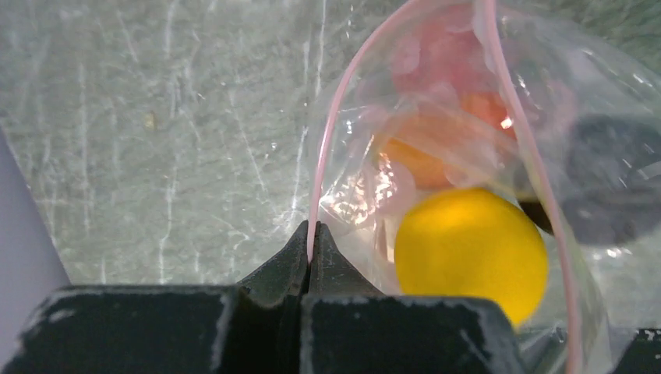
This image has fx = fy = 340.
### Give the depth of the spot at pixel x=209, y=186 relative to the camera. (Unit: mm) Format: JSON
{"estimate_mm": 344}

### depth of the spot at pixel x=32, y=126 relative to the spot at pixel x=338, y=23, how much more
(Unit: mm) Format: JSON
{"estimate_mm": 87}

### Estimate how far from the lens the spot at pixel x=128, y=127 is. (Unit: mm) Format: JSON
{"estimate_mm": 339}

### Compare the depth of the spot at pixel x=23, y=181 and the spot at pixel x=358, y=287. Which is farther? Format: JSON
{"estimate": "spot at pixel x=23, y=181"}

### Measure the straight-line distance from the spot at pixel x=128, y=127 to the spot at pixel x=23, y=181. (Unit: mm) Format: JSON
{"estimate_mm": 170}

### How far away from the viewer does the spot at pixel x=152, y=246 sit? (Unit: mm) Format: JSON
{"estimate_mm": 384}

